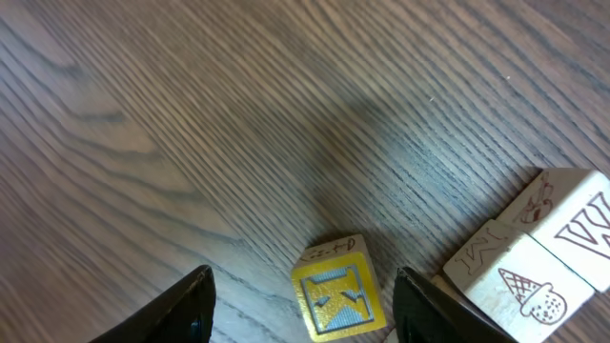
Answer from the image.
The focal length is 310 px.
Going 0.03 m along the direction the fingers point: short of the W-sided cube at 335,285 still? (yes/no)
no
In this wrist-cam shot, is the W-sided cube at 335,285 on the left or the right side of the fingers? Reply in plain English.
To bring the tool in line with the W-sided cube at 335,285, nudge it right.
